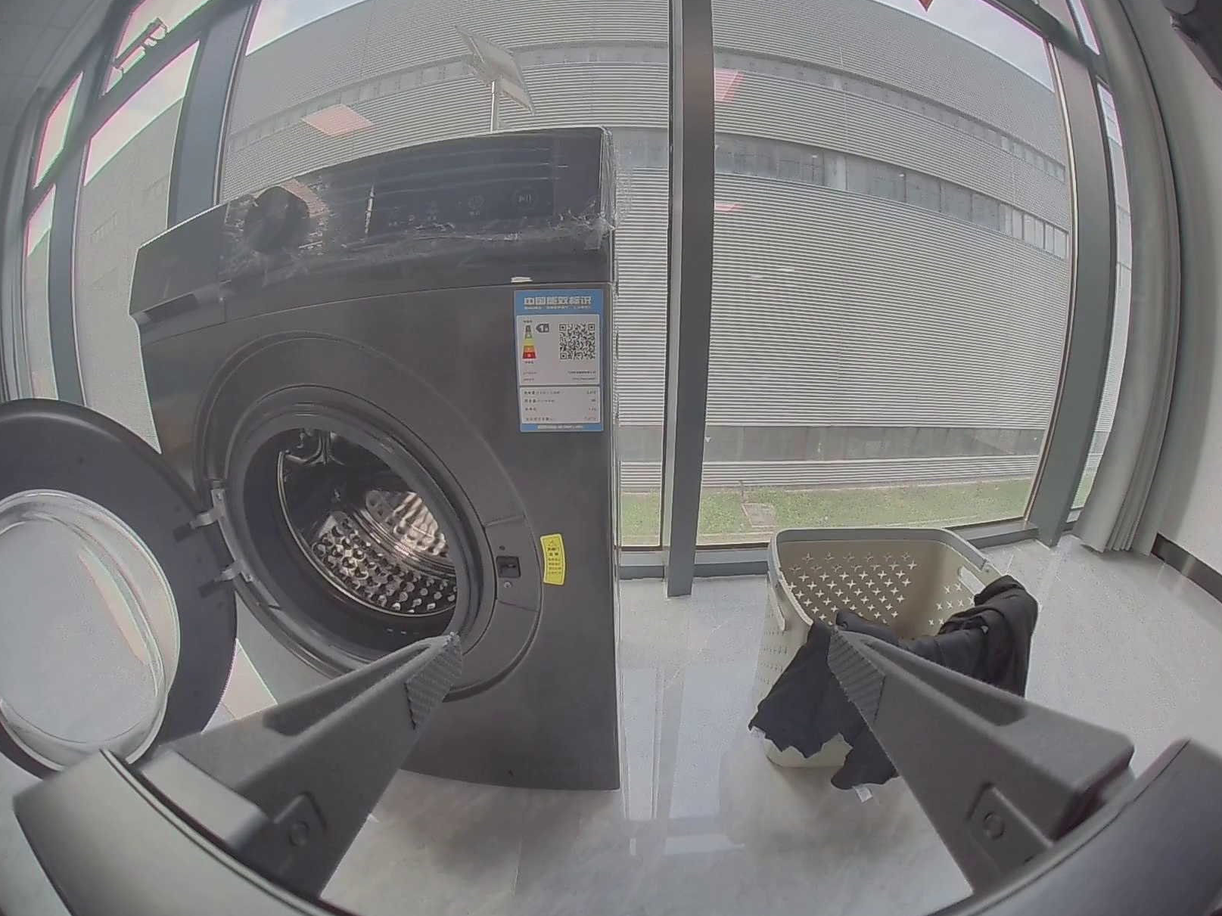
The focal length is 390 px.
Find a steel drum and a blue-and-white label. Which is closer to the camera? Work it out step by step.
Steel drum: at (364, 543), depth: about 45.3 cm
Blue-and-white label: at (561, 359), depth: about 28.7 cm
Comparison: 28.7 < 45.3
Answer: blue-and-white label
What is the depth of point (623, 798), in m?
0.485
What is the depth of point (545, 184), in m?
0.244
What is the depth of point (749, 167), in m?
0.796
